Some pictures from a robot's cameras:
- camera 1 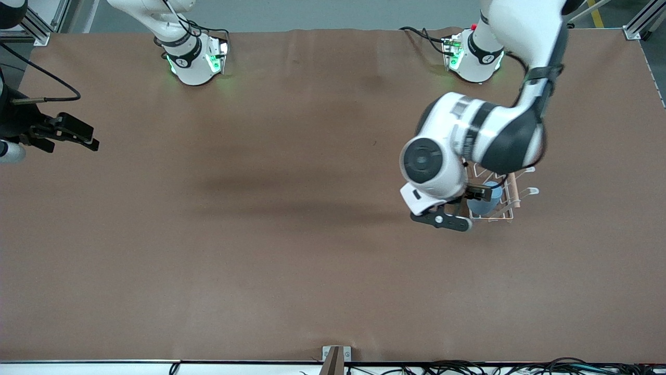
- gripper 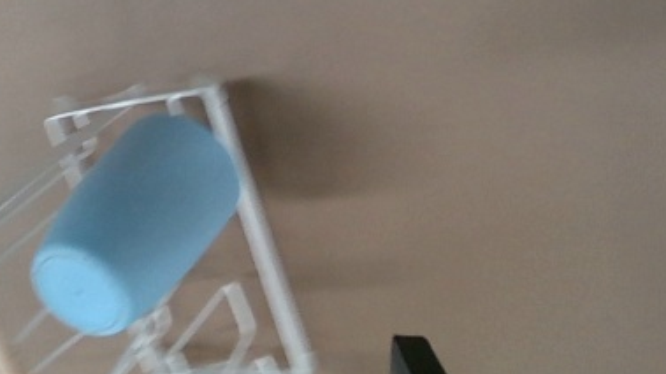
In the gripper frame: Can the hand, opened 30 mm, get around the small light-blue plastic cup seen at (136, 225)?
No.
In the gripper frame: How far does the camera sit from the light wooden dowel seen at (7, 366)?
Around 330 mm.
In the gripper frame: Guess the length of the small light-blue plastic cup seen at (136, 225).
Roughly 125 mm at its longest.
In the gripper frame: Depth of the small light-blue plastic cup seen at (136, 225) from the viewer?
I'd estimate 312 mm.
